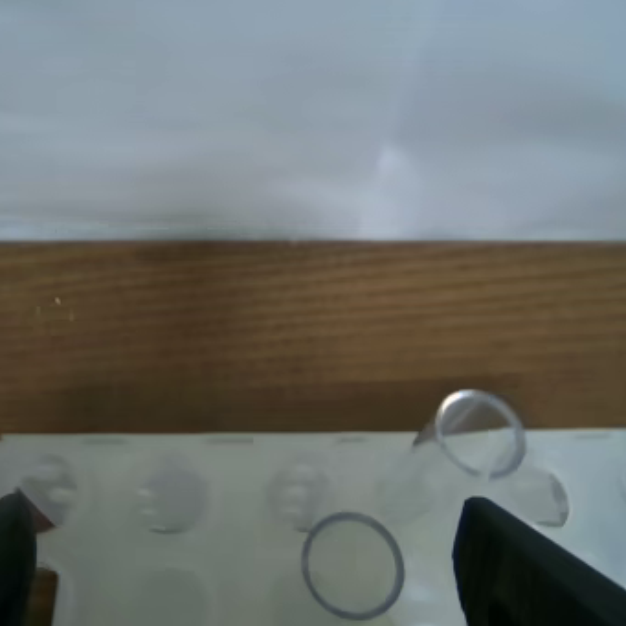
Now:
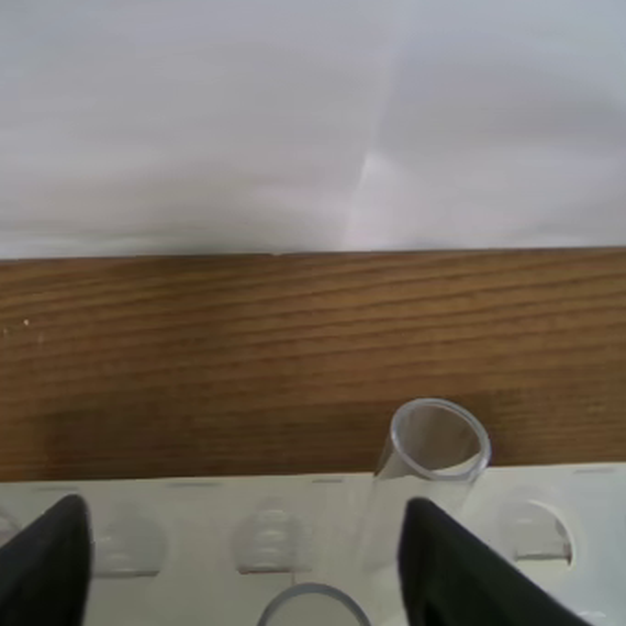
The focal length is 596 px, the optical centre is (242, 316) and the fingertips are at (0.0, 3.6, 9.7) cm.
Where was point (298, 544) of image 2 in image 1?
[323, 501]
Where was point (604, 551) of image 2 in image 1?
[598, 508]
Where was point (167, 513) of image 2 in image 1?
[207, 466]
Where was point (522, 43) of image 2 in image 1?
[531, 48]
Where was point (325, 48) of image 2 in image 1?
[345, 50]
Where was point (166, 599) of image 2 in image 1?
[207, 543]
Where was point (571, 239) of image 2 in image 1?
[572, 234]
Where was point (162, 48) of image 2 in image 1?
[192, 46]
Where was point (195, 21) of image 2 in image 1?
[224, 21]
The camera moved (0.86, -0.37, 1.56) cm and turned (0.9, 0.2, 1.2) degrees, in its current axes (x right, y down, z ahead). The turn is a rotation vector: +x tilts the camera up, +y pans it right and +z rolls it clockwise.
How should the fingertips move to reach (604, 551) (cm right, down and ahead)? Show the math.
In image 1: (598, 508)
Lens distortion: small
With the camera's turn undone = (598, 508) rotated by (-0.9, -0.2, -1.2) degrees = (601, 510)
Disparity in y = 510 - 551 = -41 px
Pixels from centre = 510 - 316 = 194 px
Depth = (focal length * move down - pixels from centre * move ahead) / disparity = (596 * (-0.37) - 194 * 1.56) / (-41) = (-220.52 - 302.64) / (-41) = -523.16 / (-41) = 12.8 cm
Right of the camera = (x - centre x) * depth / focal length = (604 - 242) * 12.8 / 596 = 7.8 cm
Down from the camera = (y - centre y) * depth / focal length = (551 - 316) * 12.8 / 596 = 5.0 cm
Offset = (right, down, depth) - fingertips = (7.8, 5.0, 12.8) - (0.0, 3.6, 9.7) = (7.8, 1.4, 3.1) cm
Would closing now pinch that exact spot? no
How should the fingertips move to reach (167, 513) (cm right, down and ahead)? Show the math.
In image 1: (207, 466)
Lens distortion: small
With the camera's turn undone = (207, 466) rotated by (-0.9, -0.2, -1.2) degrees = (208, 477)
Disparity in x = 208 - 167 = 41 px
Pixels from centre = 208 - 242 = -34 px
Depth = (focal length * move right - pixels from centre * move ahead) / disparity = (596 * 0.86 - (-34) * 1.56) / 41 = (512.56 - (-53.04)) / 41 = 565.6 / 41 = 13.8 cm
Right of the camera = (x - centre x) * depth / focal length = (167 - 242) * 13.8 / 596 = -1.7 cm
Down from the camera = (y - centre y) * depth / focal length = (513 - 316) * 13.8 / 596 = 4.6 cm
Offset = (right, down, depth) - fingertips = (-1.7, 4.6, 13.8) - (0.0, 3.6, 9.7) = (-1.7, 1.0, 4.1) cm
Would closing now pinch that exact spot? no
